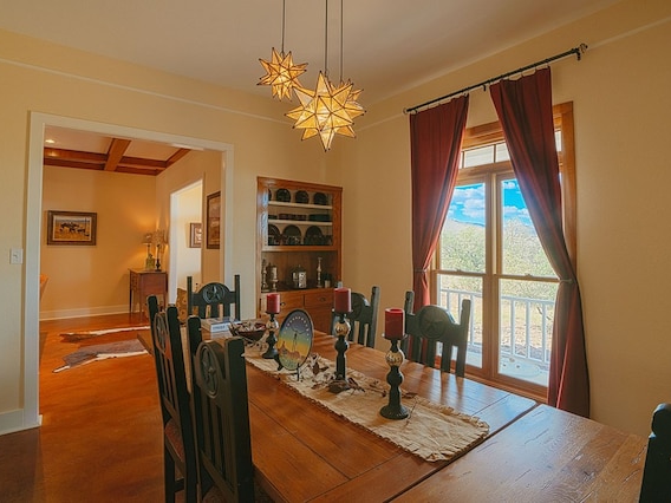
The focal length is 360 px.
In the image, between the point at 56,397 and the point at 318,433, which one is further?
the point at 56,397

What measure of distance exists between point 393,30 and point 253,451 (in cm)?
276

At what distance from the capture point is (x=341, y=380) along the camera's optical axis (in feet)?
5.04

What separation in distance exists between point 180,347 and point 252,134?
9.42 ft

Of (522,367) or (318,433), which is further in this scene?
(522,367)

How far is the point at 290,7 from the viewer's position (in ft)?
7.78

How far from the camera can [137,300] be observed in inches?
261

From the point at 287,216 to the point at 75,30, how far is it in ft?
7.72

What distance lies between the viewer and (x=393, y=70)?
3215 mm

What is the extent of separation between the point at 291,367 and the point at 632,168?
233 cm

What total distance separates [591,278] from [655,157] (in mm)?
799

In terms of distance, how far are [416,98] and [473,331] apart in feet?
7.41

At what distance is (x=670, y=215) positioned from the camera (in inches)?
80.2

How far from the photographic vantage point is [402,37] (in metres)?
2.70

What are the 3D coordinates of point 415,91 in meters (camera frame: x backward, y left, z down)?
(-3.50, -0.78, -1.56)

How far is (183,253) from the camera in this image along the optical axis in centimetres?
668

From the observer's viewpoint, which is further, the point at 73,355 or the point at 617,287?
the point at 73,355

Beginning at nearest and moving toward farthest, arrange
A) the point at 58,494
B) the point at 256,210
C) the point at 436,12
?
1. the point at 58,494
2. the point at 436,12
3. the point at 256,210

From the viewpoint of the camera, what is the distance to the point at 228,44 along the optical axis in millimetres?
2832

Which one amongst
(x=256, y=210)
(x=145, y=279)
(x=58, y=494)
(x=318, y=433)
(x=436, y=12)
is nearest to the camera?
(x=318, y=433)

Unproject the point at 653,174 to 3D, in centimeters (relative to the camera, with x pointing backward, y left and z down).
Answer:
(-209, -188, -46)

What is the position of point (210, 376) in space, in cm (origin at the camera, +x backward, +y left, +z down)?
(-106, 36, 36)

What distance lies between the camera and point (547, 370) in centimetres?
274
